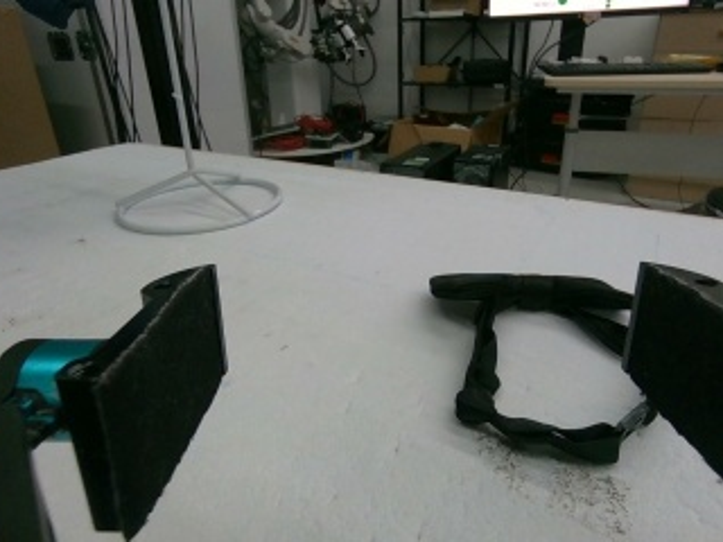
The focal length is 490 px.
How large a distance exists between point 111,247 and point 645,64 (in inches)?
60.49

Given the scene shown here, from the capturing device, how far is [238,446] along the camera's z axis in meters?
0.178

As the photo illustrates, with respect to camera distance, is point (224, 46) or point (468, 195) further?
point (224, 46)

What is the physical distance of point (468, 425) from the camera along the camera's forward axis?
0.598 ft

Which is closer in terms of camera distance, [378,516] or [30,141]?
[378,516]

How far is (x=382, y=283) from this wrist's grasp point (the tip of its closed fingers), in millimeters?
175

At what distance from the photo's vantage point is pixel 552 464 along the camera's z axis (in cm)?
16.4

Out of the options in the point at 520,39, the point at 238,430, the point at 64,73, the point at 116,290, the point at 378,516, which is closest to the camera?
the point at 378,516

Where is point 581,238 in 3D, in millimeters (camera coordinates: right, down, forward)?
(151, -23, 333)

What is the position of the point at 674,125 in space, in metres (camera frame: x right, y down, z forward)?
(1.378, -0.642, 2.114)

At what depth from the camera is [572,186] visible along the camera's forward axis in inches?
102.22

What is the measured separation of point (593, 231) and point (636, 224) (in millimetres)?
37

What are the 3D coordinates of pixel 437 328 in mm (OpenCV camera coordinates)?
(37, 28, 241)

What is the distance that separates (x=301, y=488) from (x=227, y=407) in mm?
52

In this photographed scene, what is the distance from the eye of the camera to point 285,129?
3.026 meters

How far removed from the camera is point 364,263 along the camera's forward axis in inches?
12.23

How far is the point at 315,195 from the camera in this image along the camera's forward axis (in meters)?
0.444

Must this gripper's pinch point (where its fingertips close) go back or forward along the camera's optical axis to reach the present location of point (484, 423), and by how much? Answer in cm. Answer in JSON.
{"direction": "forward", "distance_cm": 7.0}

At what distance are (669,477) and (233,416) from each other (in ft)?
0.507

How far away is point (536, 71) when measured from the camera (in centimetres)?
289.6

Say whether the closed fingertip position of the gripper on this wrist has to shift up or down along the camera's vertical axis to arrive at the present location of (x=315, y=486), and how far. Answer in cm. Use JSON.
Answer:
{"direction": "down", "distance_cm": 6.4}

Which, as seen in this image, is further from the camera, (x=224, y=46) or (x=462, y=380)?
(x=224, y=46)

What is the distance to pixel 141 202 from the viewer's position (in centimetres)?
44.7

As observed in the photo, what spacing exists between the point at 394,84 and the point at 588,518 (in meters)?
3.475

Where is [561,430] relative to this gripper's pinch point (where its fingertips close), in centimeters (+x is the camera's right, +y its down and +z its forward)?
(5.6, 4.8, 5.2)

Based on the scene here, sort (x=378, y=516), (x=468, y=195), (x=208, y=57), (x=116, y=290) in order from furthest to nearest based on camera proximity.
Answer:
(x=208, y=57)
(x=468, y=195)
(x=116, y=290)
(x=378, y=516)

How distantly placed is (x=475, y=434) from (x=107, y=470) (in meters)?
0.140
